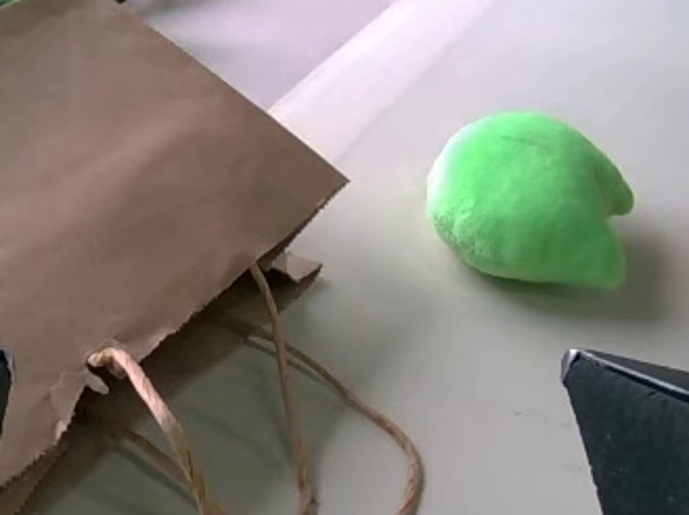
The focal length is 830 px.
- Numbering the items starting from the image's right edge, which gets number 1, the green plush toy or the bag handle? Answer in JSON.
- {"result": "the green plush toy"}
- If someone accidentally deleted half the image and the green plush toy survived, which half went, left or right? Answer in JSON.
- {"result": "left"}
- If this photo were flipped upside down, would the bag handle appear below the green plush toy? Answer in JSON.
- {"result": "no"}
